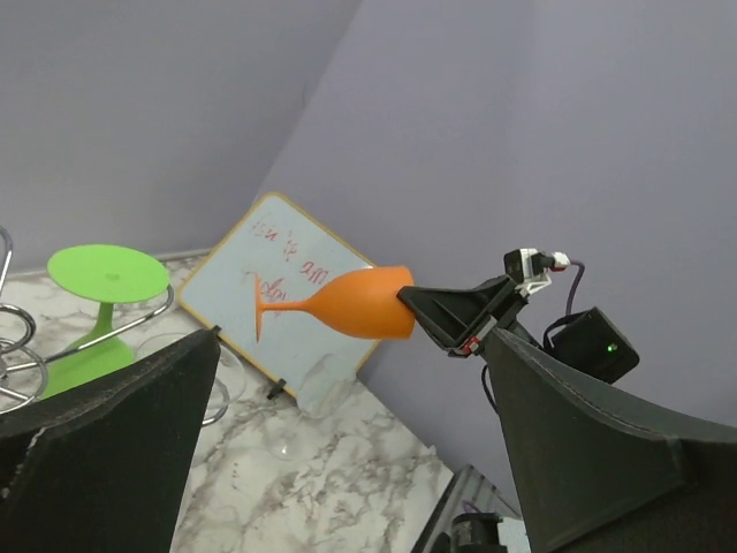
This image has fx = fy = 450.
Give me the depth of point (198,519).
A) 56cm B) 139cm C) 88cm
A
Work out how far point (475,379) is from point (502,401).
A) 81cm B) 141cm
A
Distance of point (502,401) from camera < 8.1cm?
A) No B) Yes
A
